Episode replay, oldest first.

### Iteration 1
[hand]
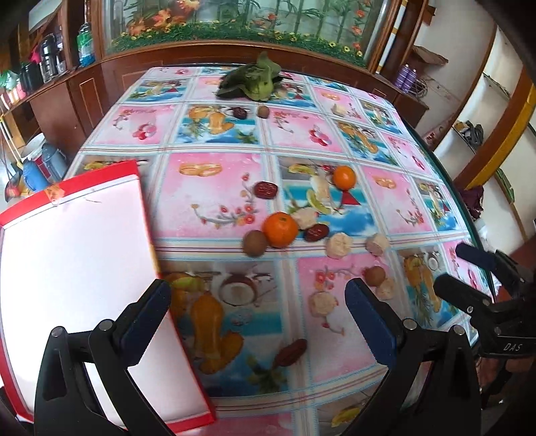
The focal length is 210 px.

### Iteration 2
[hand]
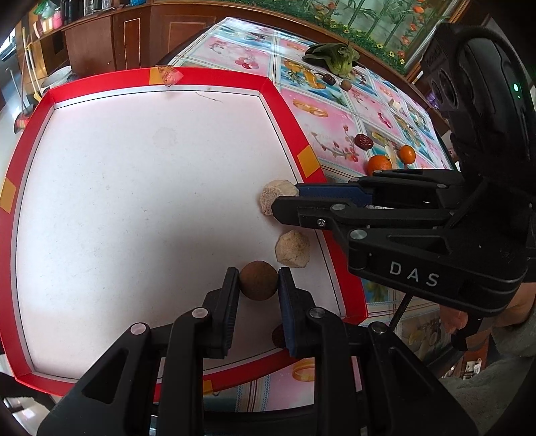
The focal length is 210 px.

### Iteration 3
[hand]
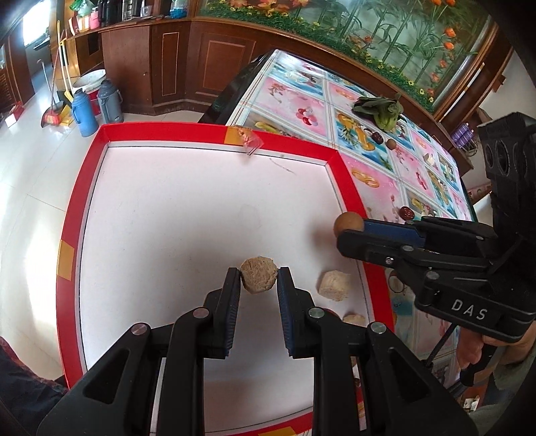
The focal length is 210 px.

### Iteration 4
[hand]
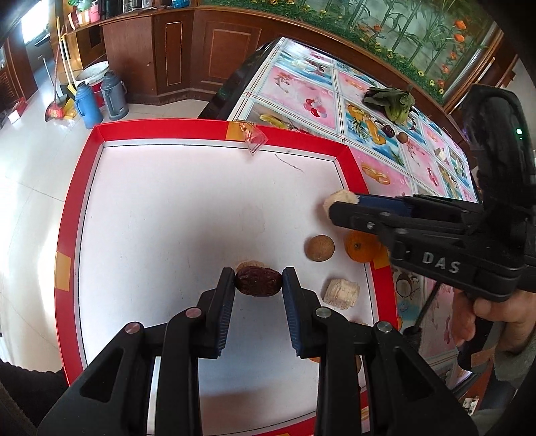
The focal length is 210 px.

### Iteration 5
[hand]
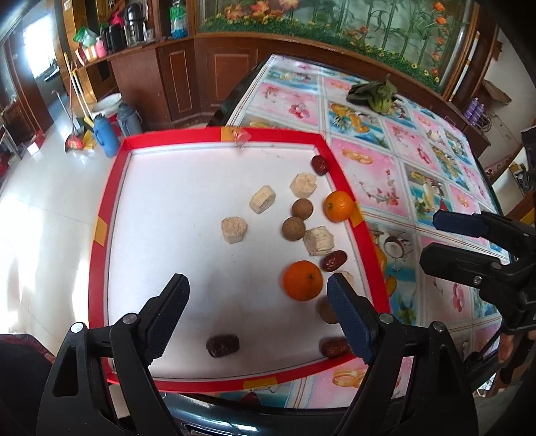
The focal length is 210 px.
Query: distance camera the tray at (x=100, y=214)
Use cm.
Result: 15.7 cm
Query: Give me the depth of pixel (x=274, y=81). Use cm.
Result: 38.9 cm
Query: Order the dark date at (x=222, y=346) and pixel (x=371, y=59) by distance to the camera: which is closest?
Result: the dark date at (x=222, y=346)
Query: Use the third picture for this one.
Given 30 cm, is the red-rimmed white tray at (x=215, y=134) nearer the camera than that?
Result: yep
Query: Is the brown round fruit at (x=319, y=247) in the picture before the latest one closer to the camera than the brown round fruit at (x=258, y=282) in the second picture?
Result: nope
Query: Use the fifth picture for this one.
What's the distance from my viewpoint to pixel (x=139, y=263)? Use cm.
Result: 16.8 cm
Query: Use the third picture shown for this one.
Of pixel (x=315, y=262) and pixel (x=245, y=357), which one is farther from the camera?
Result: pixel (x=315, y=262)
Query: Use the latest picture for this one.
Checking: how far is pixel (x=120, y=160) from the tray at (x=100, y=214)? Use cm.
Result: 7.6 cm
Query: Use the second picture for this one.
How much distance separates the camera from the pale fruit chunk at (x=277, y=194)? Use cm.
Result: 13.7 cm
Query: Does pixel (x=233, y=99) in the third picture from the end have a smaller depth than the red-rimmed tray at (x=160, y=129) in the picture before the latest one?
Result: nope
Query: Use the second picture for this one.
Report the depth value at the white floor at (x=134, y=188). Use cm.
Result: 12.7 cm
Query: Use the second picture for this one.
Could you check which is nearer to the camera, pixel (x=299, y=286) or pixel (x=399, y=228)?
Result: pixel (x=399, y=228)
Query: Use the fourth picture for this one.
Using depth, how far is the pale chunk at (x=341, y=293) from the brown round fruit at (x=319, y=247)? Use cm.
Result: 4.0 cm
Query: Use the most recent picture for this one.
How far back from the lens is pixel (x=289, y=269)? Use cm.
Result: 16.3 cm
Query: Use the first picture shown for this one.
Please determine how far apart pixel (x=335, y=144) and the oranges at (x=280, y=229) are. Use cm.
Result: 22.6 cm
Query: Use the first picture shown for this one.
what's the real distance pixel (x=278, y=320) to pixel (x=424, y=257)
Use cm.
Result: 23.9 cm
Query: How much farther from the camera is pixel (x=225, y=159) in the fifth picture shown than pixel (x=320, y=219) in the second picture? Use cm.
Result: 13.6 cm
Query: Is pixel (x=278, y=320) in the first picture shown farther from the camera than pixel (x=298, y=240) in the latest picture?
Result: nope
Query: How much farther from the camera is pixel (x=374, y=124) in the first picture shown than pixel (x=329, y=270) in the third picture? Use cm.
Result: 24.2 cm
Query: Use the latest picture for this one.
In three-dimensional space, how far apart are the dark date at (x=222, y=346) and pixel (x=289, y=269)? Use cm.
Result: 8.3 cm
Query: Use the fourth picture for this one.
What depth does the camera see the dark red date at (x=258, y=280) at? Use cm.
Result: 11.5 cm
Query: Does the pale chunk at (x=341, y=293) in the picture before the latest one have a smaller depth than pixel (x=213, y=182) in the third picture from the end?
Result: yep
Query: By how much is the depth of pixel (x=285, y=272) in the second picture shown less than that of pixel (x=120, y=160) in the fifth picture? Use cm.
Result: 8.4 cm
